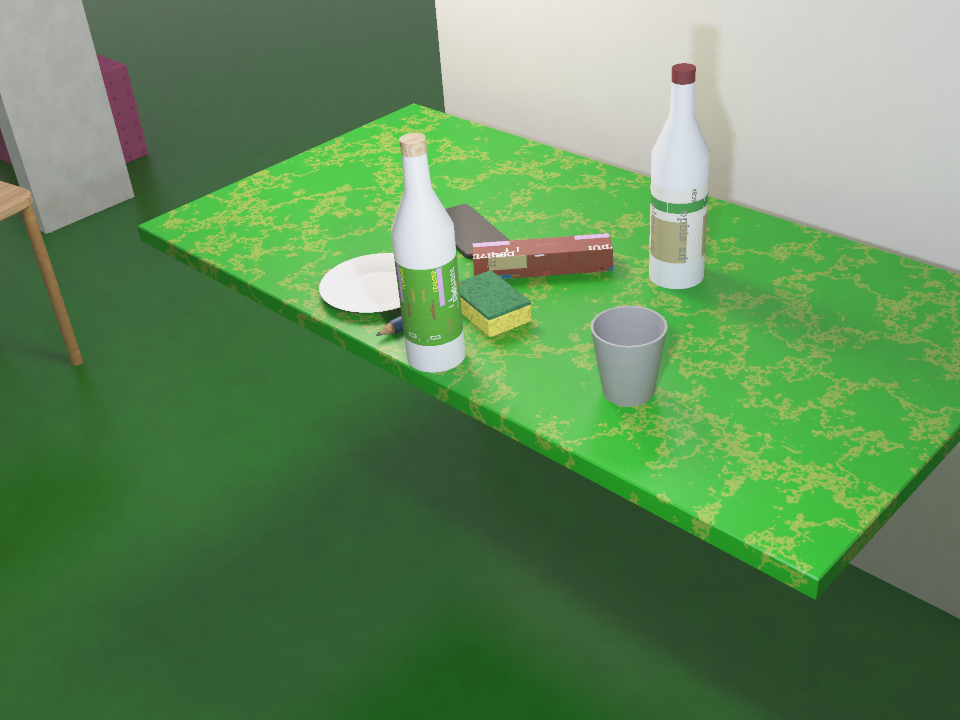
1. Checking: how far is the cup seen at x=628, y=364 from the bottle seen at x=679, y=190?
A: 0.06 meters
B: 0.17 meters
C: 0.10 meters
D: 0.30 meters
D
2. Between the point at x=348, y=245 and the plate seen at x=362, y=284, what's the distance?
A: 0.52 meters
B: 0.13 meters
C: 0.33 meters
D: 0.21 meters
B
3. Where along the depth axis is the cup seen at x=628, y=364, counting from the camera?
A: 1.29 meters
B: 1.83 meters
A
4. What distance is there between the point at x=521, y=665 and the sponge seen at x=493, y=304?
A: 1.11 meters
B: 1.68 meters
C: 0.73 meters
C
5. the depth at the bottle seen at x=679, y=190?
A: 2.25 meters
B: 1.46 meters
B
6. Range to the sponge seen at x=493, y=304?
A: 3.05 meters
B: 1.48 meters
B
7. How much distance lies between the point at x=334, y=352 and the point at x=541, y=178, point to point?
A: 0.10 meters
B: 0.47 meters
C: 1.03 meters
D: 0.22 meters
C
